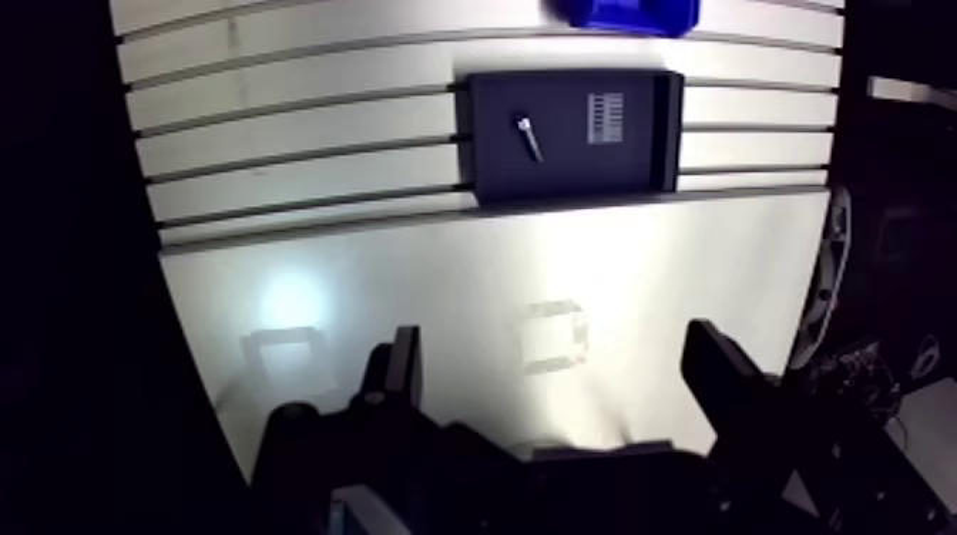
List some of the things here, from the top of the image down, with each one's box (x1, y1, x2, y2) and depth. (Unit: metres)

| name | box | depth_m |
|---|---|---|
| black tray | [463, 70, 684, 206] | 0.517 |
| silver bolt | [516, 115, 544, 162] | 0.496 |

